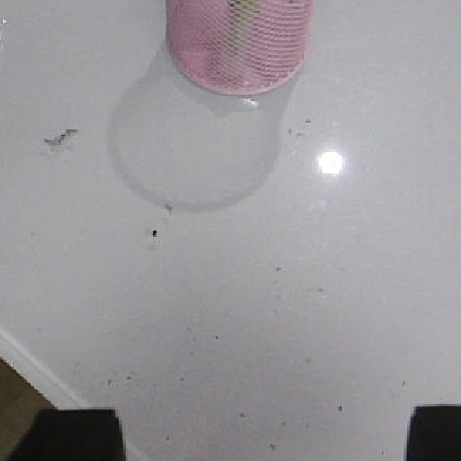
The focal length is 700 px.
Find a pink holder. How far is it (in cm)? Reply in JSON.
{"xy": [240, 7], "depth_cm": 32.8}
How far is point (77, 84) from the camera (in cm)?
38.8
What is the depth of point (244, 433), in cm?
32.1
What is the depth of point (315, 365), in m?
0.335
